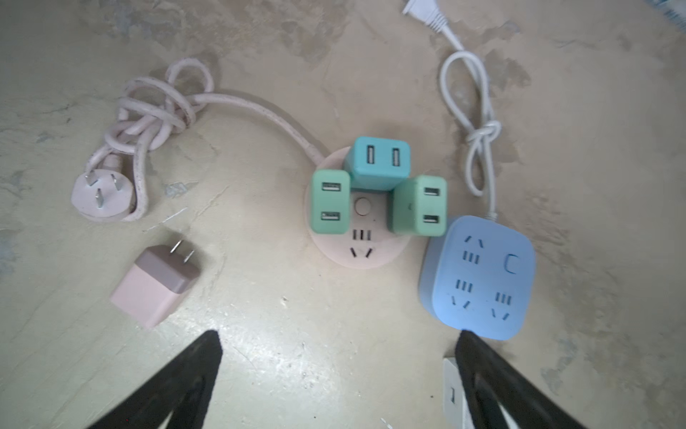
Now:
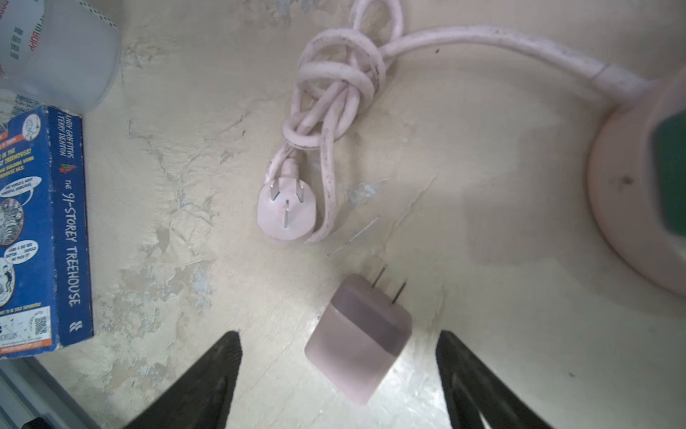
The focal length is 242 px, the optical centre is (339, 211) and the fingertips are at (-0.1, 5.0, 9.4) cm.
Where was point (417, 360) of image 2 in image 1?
[202, 301]
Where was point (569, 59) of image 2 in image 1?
[295, 137]
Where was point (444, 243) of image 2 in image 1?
[228, 228]
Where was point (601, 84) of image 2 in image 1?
[307, 154]
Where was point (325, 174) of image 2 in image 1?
[136, 174]
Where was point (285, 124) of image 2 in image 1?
[107, 130]
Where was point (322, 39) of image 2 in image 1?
[142, 82]
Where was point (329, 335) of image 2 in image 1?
[131, 285]
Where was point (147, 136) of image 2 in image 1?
out of view
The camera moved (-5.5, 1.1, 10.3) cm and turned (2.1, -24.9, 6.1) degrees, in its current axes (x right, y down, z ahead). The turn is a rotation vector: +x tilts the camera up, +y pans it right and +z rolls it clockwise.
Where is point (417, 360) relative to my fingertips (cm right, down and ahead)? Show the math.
In image 1: (202, 301)
Lens distortion: small
With the camera's turn undone = (202, 301) rotated by (-2.1, 24.9, -6.1) degrees = (328, 307)
Shift in x = 328 - 417 = -89 px
Pixels from centre = 328 - 339 = -11 px
Depth = (focal length × move right - pixels from centre × move ahead) / shift = (242 × (-5.5) - (-11) × 10.3) / (-89) = (-1331 - (-113.3)) / (-89) = -1217.7 / (-89) = 13.7 cm
Right of the camera ≈ 4.4 cm
Down from the camera ≈ 7.9 cm
From the fingertips = (right, down, depth) - fingertips = (4.4, 7.9, 13.7) - (-0.1, 5.0, 9.4) = (4.5, 2.9, 4.3) cm
Between the fingers? no
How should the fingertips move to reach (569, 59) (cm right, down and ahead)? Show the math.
In image 1: (295, 137)
Lens distortion: small
With the camera's turn undone = (295, 137) rotated by (-2.1, 24.9, -6.1) degrees = (394, 145)
Shift in x = 394 - 569 = -175 px
Pixels from centre = 394 - 339 = 55 px
Depth = (focal length × move right - pixels from centre × move ahead) / shift = (242 × (-5.5) - 55 × 10.3) / (-175) = (-1331 - 566.5) / (-175) = -1897.5 / (-175) = 10.8 cm
Right of the camera ≈ 10.3 cm
Down from the camera ≈ -6.3 cm
From the fingertips = (right, down, depth) - fingertips = (10.3, -6.3, 10.8) - (-0.1, 5.0, 9.4) = (10.4, -11.3, 1.4) cm
Between the fingers? no
